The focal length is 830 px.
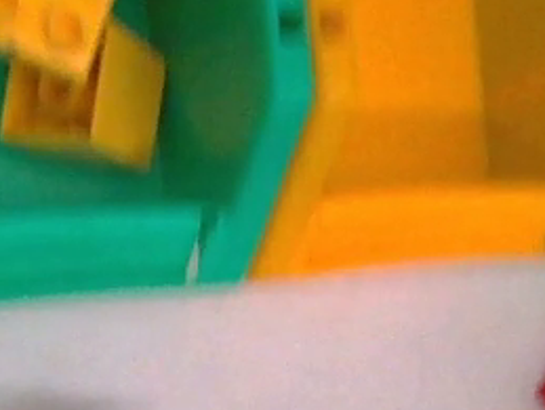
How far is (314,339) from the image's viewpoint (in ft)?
0.88

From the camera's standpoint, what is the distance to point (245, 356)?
0.26 metres

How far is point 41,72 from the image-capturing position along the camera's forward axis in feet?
0.73

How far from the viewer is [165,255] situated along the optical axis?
209 millimetres

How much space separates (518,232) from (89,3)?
14.3 cm

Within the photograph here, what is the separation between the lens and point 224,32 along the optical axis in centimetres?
20.5

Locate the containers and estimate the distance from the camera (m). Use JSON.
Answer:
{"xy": [11, 261], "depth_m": 0.191}

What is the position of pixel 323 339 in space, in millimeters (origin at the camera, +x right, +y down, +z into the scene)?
(16, 44, 270)

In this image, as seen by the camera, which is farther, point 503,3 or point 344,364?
point 503,3

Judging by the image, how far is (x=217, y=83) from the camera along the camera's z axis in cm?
21.0

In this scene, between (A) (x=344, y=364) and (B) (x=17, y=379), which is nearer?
(B) (x=17, y=379)

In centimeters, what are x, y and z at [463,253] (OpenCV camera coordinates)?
(5.8, 1.5, 25.7)

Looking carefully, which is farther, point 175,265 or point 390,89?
point 390,89

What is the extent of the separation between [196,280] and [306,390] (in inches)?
2.73

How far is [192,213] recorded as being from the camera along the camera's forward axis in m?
0.20

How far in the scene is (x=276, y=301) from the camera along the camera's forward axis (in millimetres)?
264

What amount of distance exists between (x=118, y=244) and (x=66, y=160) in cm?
4.5

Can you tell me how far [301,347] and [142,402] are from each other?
5.6cm
